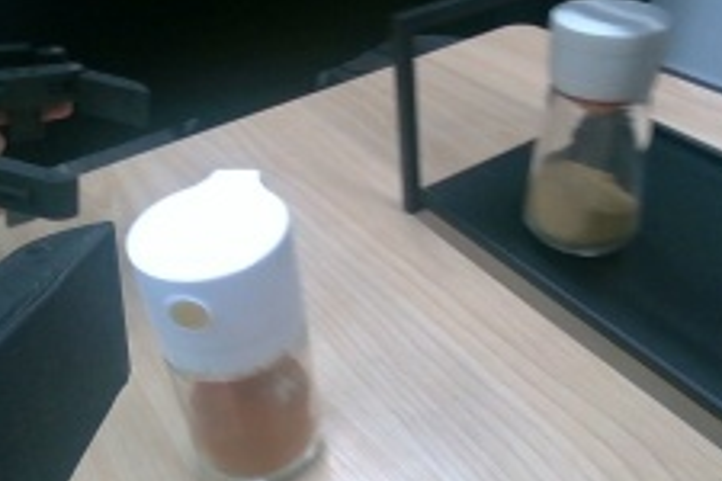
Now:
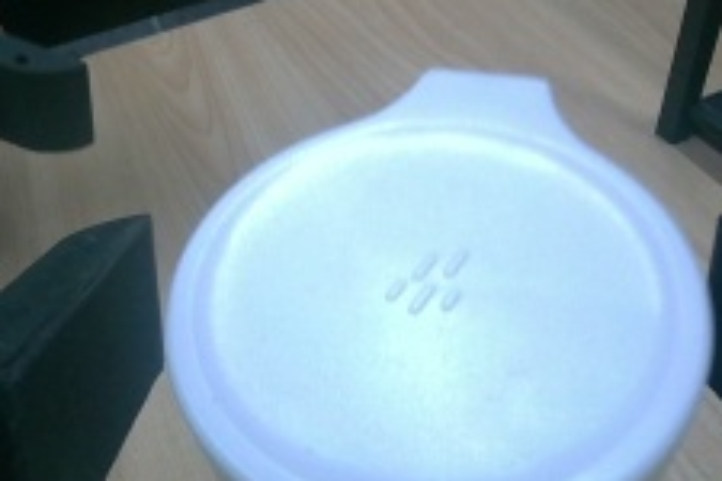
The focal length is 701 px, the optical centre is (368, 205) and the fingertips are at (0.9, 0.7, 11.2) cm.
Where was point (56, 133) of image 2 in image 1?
[62, 209]
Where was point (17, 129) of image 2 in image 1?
[45, 209]
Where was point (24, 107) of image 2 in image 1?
[48, 198]
